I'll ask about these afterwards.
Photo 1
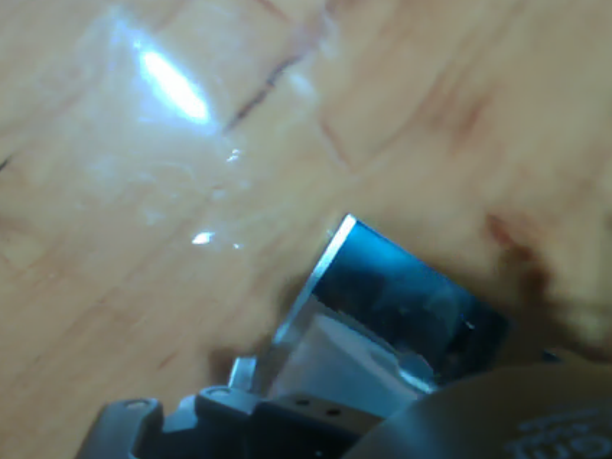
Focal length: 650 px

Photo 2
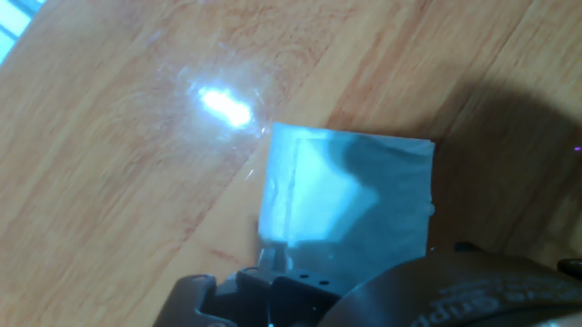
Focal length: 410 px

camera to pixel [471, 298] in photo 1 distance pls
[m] 0.356 m
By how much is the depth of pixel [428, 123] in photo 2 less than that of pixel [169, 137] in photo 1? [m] 0.046 m
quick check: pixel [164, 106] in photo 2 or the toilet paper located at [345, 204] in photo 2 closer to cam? The toilet paper located at [345, 204] in photo 2
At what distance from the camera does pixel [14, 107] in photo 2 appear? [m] 0.271 m
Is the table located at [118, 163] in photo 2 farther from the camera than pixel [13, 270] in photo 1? No
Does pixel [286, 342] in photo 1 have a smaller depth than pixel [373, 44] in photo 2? No
